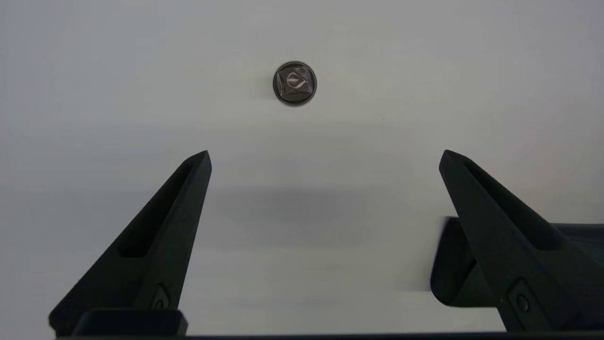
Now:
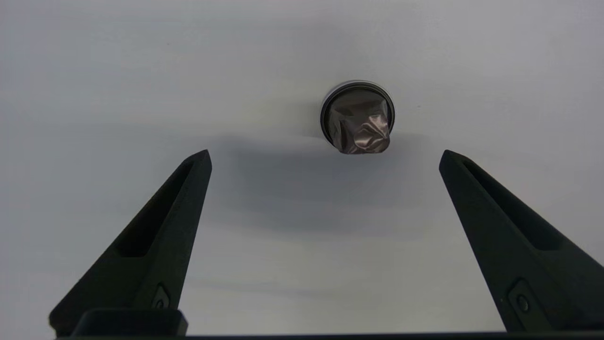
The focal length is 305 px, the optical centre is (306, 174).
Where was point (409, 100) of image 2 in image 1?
[324, 73]
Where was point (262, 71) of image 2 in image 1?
[237, 64]
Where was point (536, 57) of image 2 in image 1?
[388, 43]
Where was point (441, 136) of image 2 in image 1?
[347, 93]
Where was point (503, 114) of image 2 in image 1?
[380, 77]
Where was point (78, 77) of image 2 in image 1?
[129, 77]
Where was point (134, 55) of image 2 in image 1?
[163, 62]
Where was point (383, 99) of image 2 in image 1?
[303, 66]
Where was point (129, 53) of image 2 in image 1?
[160, 61]
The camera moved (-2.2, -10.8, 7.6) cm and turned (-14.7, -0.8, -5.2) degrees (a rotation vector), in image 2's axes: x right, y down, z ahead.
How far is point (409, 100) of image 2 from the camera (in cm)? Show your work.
In image 1: (324, 73)
Lens distortion: small
Corrected for the turn = (324, 73) rotated by (14.7, 0.8, 5.2) degrees = (345, -22)
Disparity in y = -22 − 100 = -122 px
Pixels from centre = -22 − 174 = -196 px
Depth = (focal length × move down − pixels from centre × move ahead) / disparity = (305 × (-10.8) − (-196) × 7.6) / (-122) = (-3294 − (-1489.6)) / (-122) = -1804.4 / (-122) = 14.8 cm
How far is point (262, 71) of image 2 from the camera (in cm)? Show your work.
In image 1: (237, 64)
Lens distortion: small
Corrected for the turn = (237, 64) rotated by (14.7, 0.8, 5.2) degrees = (247, -42)
Disparity in y = -42 − 71 = -113 px
Pixels from centre = -42 − 174 = -216 px
Depth = (focal length × move down − pixels from centre × move ahead) / disparity = (305 × (-10.8) − (-216) × 7.6) / (-113) = (-3294 − (-1641.6)) / (-113) = -1652.4 / (-113) = 14.6 cm
